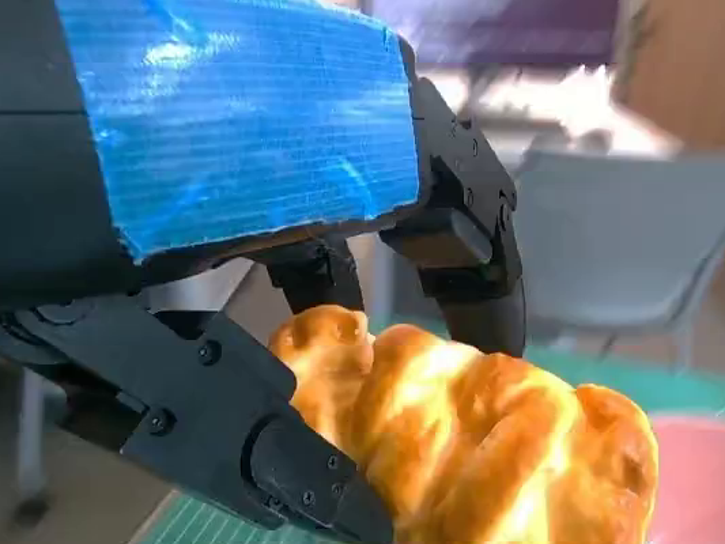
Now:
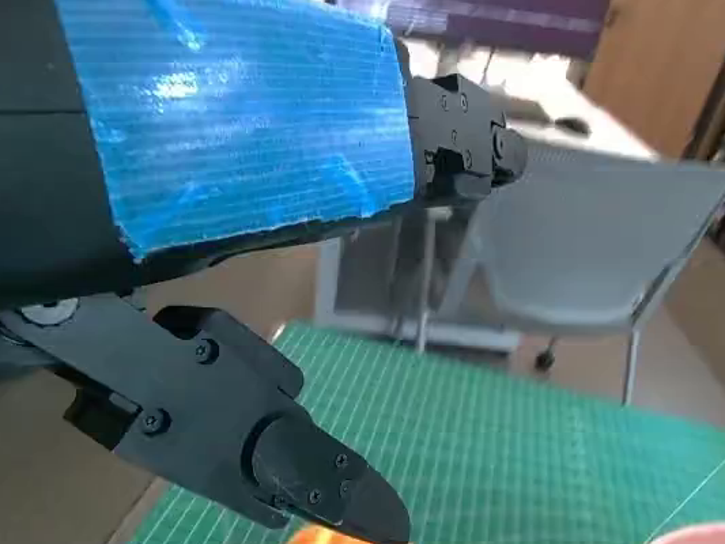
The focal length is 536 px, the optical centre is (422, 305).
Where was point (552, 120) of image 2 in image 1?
[575, 135]
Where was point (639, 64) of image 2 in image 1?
[678, 76]
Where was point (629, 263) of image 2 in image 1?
[664, 258]
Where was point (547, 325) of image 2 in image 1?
[592, 327]
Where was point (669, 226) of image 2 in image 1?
[699, 219]
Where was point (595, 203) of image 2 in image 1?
[622, 203]
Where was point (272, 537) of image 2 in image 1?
hidden
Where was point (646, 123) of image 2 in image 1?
[691, 132]
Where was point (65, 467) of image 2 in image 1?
[158, 482]
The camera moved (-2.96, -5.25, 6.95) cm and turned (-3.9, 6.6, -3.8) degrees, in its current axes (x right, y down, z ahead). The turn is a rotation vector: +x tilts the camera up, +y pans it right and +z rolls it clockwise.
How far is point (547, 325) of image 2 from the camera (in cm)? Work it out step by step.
Same point in image 1: (592, 327)
Lens distortion: small
With the camera's turn undone = (592, 327) rotated by (3.9, -6.6, 3.8) degrees = (525, 299)
Disparity in y = 299 - 325 = -26 px
Pixels from centre = 299 - 305 = -6 px
Depth = (focal length * move down - pixels from centre * move ahead) / disparity = (536 * (-5.25) - (-6) * 6.95) / (-26) = (-2814 - (-41.7)) / (-26) = -2772.3 / (-26) = 106.6 cm
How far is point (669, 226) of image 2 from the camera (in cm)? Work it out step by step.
Same point in image 1: (699, 219)
Lens distortion: small
With the camera's turn undone = (699, 219) rotated by (3.9, -6.6, 3.8) degrees = (634, 202)
Disparity in x = 634 - 669 = -35 px
Pixels from centre = 634 - 422 = 212 px
Depth = (focal length * move right - pixels from centre * move ahead) / disparity = (536 * (-2.96) - 212 * 6.95) / (-35) = (-1586.56 - 1473.4) / (-35) = -3059.96 / (-35) = 87.4 cm
